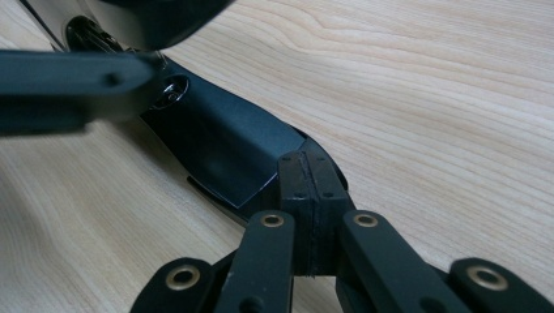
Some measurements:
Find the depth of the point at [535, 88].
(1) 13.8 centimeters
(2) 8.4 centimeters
1
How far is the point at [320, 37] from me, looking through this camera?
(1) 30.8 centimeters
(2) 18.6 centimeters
2
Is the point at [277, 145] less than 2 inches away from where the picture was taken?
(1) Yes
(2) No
2
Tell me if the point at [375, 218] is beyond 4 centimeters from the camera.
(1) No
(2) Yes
2
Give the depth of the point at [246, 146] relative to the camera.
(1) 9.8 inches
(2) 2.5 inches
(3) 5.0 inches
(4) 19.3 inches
3
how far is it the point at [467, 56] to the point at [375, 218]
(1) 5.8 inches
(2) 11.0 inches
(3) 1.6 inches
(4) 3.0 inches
1
